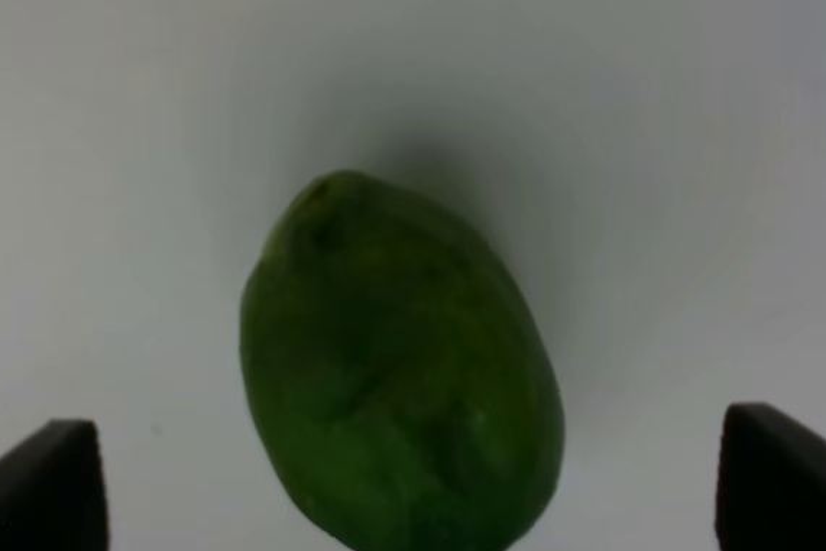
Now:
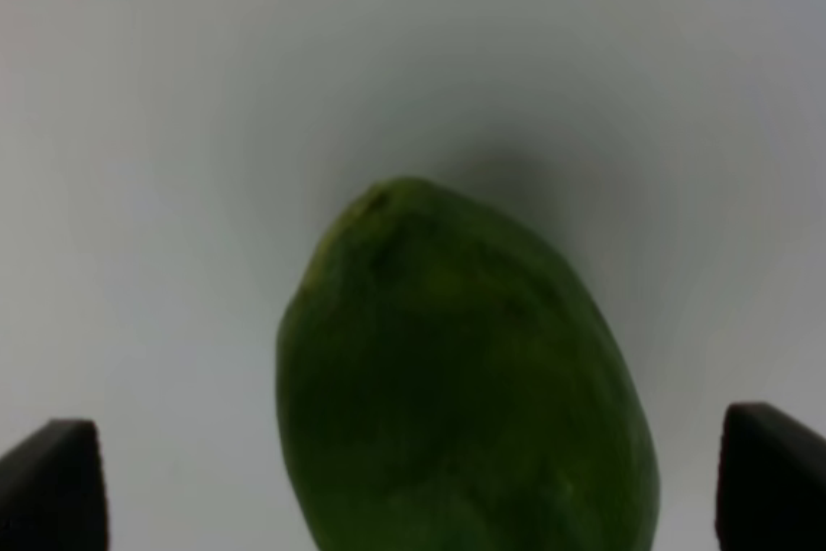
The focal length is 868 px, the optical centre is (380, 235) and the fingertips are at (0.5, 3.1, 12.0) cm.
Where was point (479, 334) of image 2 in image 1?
[400, 293]
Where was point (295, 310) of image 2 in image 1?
[254, 280]
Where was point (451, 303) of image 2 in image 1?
[377, 269]
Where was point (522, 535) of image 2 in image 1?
[441, 455]
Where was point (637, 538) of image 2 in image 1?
[540, 459]
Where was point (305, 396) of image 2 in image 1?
[261, 348]
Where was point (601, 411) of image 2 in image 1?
[504, 354]
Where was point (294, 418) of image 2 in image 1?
[253, 366]
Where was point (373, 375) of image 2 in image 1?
[316, 327]
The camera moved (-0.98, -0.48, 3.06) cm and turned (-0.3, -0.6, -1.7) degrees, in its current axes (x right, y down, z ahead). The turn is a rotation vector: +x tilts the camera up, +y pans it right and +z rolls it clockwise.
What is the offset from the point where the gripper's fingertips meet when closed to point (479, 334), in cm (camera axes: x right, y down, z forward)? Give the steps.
In image 1: (400, 293)
Lens distortion: small
Without the rotation = (400, 293) rotated by (0.3, 0.6, 1.7) degrees = (407, 289)
Disparity in x = 407 - 479 = -72 px
Pixels from centre = 407 - 380 = 27 px
Depth = (focal length * move right - pixels from centre * move ahead) / disparity = (868 * (-0.98) - 27 * 3.06) / (-72) = (-850.64 - 82.62) / (-72) = -933.26 / (-72) = 13.0 cm
Right of the camera = (x - centre x) * depth / focal length = (479 - 380) * 13.0 / 868 = 1.5 cm
Down from the camera = (y - centre y) * depth / focal length = (334 - 235) * 13.0 / 868 = 1.5 cm
From the fingertips = (right, down, depth) - fingertips = (1.5, 1.5, 13.0) - (0.5, 3.1, 12.0) = (1.0, -1.6, 1.0) cm
Between the fingers? no
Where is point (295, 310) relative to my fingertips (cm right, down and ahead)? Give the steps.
In image 1: (254, 280)
Lens distortion: small
Without the rotation = (254, 280) rotated by (0.3, 0.6, 1.7) degrees = (262, 272)
Disparity in y = 272 - 310 = -38 px
Pixels from centre = 272 - 235 = 37 px
Depth = (focal length * move down - pixels from centre * move ahead) / disparity = (868 * (-0.48) - 37 * 3.06) / (-38) = (-416.64 - 113.22) / (-38) = -529.86 / (-38) = 13.9 cm
Right of the camera = (x - centre x) * depth / focal length = (295 - 380) * 13.9 / 868 = -1.4 cm
Down from the camera = (y - centre y) * depth / focal length = (310 - 235) * 13.9 / 868 = 1.2 cm
From the fingertips = (right, down, depth) - fingertips = (-1.4, 1.2, 13.9) - (0.5, 3.1, 12.0) = (-1.9, -1.9, 1.9) cm
Between the fingers? no
